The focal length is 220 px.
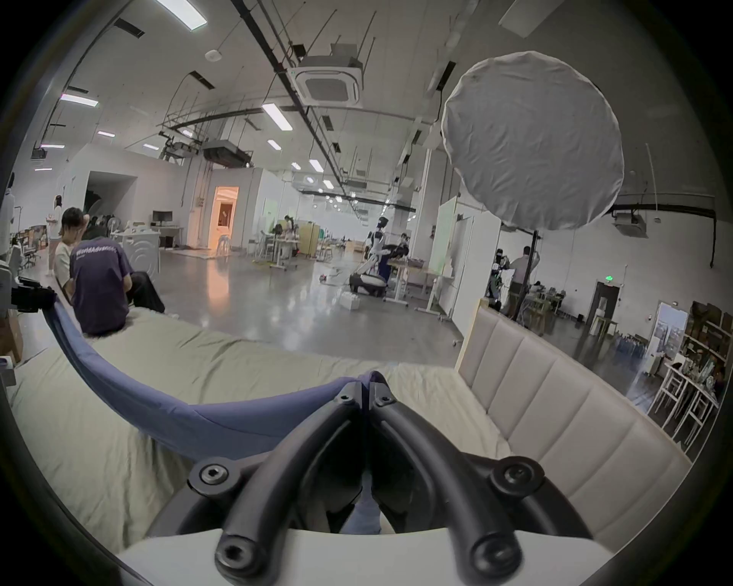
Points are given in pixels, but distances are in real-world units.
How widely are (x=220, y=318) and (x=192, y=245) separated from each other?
219.14 inches

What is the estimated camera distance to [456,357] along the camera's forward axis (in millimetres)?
2505

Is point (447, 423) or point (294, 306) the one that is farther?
point (294, 306)

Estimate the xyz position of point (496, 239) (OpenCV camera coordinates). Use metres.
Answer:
(1.501, -0.620, 2.168)

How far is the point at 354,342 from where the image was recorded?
7.794ft

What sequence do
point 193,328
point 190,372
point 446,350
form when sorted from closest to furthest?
point 190,372 < point 193,328 < point 446,350

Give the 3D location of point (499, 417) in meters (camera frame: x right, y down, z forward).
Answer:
(0.452, 0.420, 0.567)

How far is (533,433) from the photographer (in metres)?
0.406

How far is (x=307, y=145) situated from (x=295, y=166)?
0.803m

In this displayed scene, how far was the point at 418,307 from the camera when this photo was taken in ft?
14.823

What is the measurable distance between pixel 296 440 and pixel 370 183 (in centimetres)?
757.1

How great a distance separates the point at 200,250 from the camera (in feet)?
17.884

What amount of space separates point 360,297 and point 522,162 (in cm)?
395.1

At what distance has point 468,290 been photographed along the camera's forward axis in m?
2.793

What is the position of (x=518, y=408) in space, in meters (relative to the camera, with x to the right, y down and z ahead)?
(0.471, 0.356, 0.502)

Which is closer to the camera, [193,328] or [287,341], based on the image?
[193,328]

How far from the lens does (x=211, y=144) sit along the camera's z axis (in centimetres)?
425.8

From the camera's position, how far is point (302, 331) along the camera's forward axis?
2344 mm

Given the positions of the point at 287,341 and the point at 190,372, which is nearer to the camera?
the point at 190,372

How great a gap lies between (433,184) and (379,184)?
209.9 centimetres

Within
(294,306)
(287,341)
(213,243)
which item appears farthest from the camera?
(213,243)

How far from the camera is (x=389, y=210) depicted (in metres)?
6.388

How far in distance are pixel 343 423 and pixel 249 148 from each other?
7.909m
